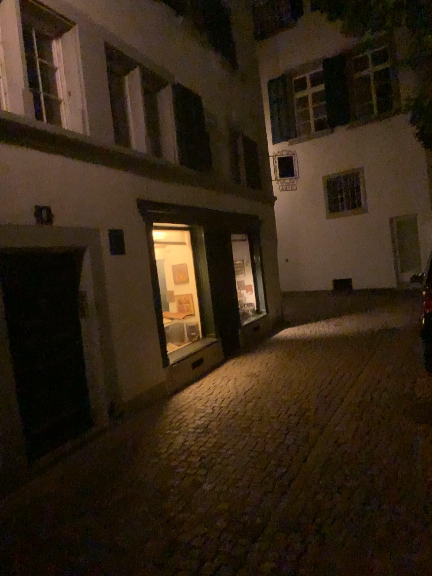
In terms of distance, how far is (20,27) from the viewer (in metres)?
4.41

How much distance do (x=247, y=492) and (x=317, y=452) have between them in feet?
2.64

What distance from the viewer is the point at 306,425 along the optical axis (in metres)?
4.50

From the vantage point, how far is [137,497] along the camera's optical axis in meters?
3.42

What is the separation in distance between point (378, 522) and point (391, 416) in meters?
1.79

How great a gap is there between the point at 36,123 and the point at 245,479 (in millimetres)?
3471

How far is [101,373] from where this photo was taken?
16.4ft

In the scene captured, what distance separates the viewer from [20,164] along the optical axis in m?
4.05

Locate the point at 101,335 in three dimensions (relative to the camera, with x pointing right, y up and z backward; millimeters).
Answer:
(-1187, -559, -4992)

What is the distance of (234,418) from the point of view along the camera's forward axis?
15.9 feet

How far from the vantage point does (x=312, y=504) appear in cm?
311

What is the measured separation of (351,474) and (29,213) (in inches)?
131

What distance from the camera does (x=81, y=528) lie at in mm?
3051

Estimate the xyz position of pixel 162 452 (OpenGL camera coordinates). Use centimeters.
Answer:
(-46, -149, -418)

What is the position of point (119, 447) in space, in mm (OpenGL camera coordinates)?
(-873, -1514, -4359)

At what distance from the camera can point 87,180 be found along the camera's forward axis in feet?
16.1
